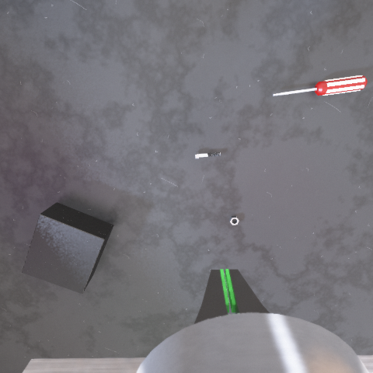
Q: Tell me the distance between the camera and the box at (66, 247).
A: roughly 0.358 meters
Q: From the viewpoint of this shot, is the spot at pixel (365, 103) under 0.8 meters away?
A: yes
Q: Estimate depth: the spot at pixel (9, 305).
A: roughly 0.450 meters
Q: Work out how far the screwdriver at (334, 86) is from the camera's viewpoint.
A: roughly 0.315 meters
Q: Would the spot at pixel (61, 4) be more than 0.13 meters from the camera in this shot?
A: yes
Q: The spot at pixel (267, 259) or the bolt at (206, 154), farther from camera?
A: the spot at pixel (267, 259)
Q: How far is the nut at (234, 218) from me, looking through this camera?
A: roughly 0.385 meters
